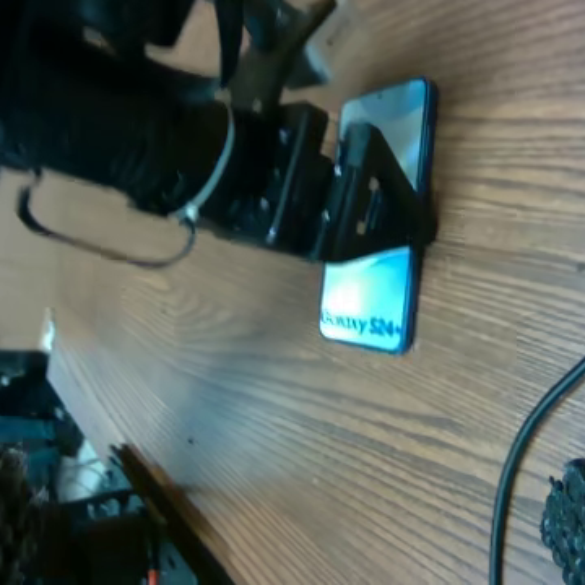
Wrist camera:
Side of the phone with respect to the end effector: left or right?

right

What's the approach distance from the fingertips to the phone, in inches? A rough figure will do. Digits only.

8

